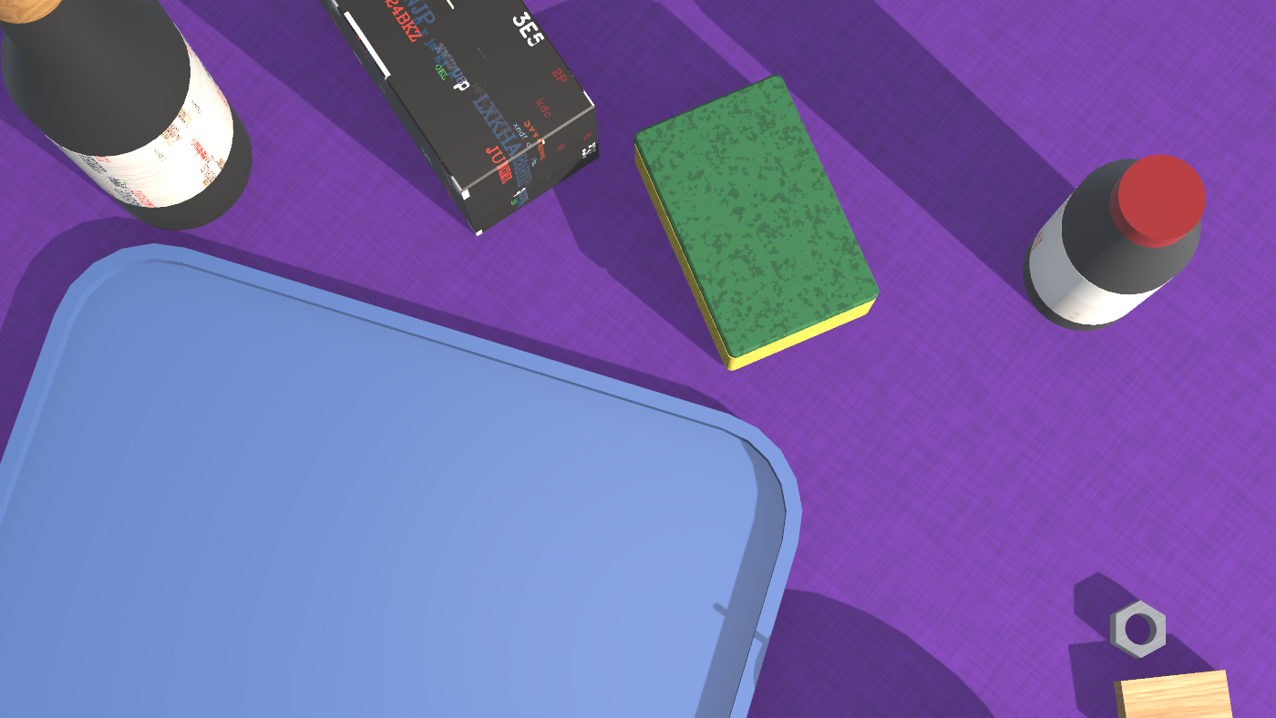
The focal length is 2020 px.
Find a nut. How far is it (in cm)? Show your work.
Pixel: (1153, 621)
Edge pixels: (1137, 600), (1137, 657)
Span in the image = 657 - 600 = 57 px
Actual span ~ 2.2 cm
Distance = focal length * actual span / span in the image = 2020 * 2.2 / 57 = 78.0 cm
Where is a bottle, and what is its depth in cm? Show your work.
Pixel: (1115, 241)
Edge pixels: (1075, 189), (1156, 290)
Span in the image = sqrt((1156 - 1075)**2 + (290 - 189)**2) = 129 px
Actual span ~ 4.6 cm
Distance = focal length * actual span / span in the image = 2020 * 4.6 / 129 = 72.0 cm
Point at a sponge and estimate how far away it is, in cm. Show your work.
Pixel: (754, 221)
Edge pixels: (703, 104), (806, 338)
Span in the image = sqrt((806 - 703)**2 + (338 - 104)**2) = 256 px
Actual span ~ 10.0 cm
Distance = focal length * actual span / span in the image = 2020 * 10.0 / 256 = 78.9 cm
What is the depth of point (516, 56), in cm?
75.6
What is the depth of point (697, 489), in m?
0.801
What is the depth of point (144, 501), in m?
0.800
